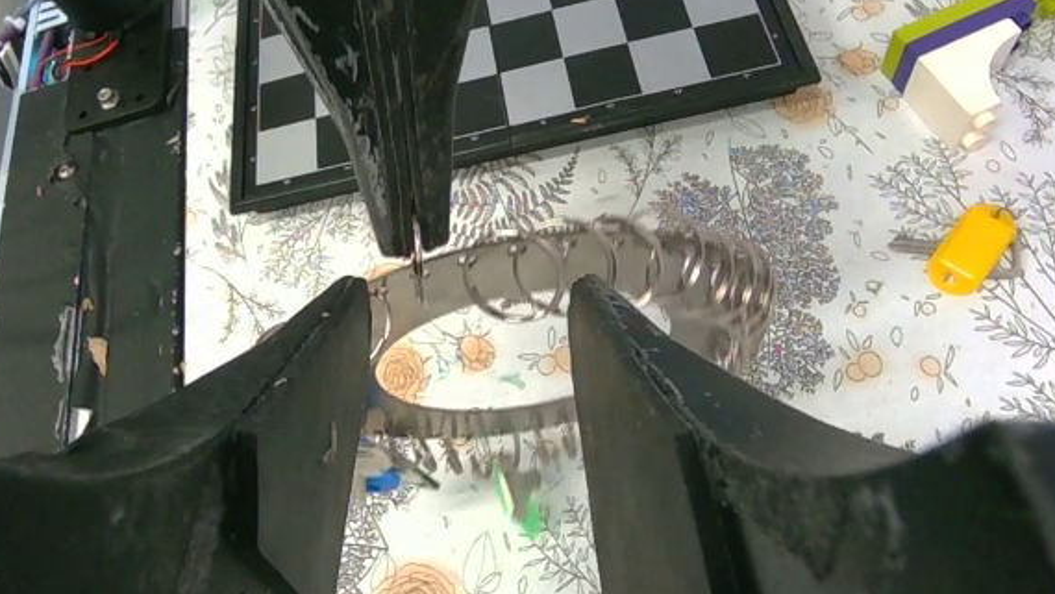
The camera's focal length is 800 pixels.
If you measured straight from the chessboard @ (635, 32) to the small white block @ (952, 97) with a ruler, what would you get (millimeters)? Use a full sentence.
The distance separating the chessboard @ (635, 32) and the small white block @ (952, 97) is roughly 156 mm.
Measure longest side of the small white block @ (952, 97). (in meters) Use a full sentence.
In real life, the small white block @ (952, 97) is about 0.051 m long.
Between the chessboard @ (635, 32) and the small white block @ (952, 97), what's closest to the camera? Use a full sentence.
Looking at the chessboard @ (635, 32) and the small white block @ (952, 97), what sits nearer the lens is the small white block.
